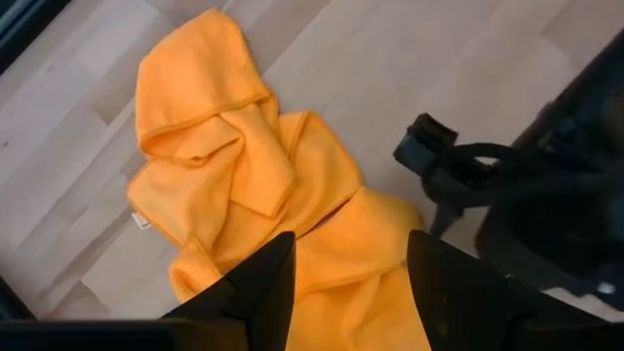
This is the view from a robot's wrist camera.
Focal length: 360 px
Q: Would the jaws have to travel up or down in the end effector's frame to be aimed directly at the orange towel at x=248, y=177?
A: Move the gripper down.
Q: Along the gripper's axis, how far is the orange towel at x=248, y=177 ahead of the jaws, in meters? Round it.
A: Something like 0.23 metres.
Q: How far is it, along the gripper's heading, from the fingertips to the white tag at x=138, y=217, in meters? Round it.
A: That'd be 0.23 metres.
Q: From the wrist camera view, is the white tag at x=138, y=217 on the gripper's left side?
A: yes
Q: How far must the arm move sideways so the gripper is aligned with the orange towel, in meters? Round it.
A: From here, 0.07 metres to the left.
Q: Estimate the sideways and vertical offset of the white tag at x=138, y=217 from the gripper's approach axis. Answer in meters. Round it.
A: Go 0.19 metres to the left and 0.10 metres down.
